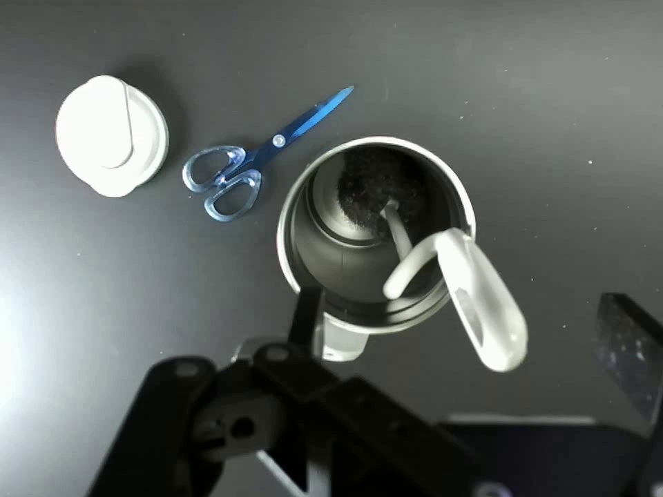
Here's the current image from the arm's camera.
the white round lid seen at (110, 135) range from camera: 42 centimetres.
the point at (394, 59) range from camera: 42 centimetres.
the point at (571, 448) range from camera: 9 centimetres.
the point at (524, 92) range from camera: 42 centimetres.
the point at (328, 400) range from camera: 9 centimetres.
